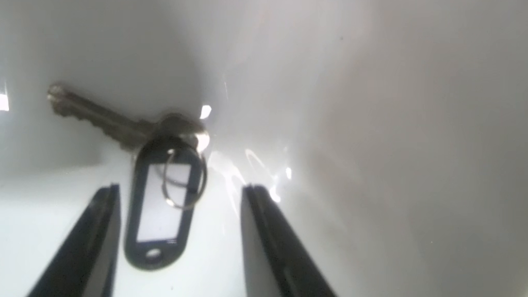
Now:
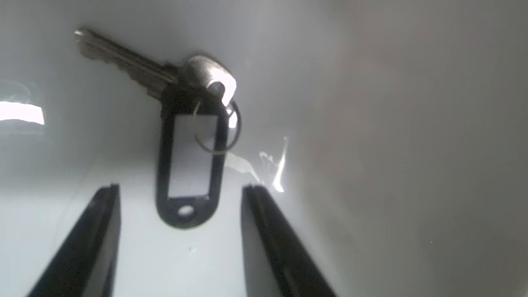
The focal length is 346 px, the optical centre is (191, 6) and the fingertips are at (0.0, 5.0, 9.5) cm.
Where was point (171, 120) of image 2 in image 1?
[144, 170]
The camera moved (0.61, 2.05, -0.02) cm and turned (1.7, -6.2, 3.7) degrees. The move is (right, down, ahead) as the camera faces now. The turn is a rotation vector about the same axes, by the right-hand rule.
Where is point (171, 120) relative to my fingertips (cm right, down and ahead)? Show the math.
Same point in image 1: (144, 170)
Lens distortion: small
Corrected for the turn = (144, 170) rotated by (-1.7, 6.2, -3.7) degrees = (192, 183)
Disparity in y = 183 - 120 = 63 px
Pixels from centre = 183 - 6 = 177 px
Depth = (focal length · move down - pixels from centre · move ahead) / disparity = (346 · 2.05 - 177 · (-0.02)) / 63 = (709.3 - (-3.54)) / 63 = 712.84 / 63 = 11.3 cm
Right of the camera ≈ -0.6 cm
Down from the camera ≈ 3.5 cm
From the fingertips = (right, down, depth) - fingertips = (-0.6, 3.5, 11.3) - (0.0, 5.0, 9.5) = (-0.6, -1.5, 1.8) cm
Would closing now pinch that exact spot? no
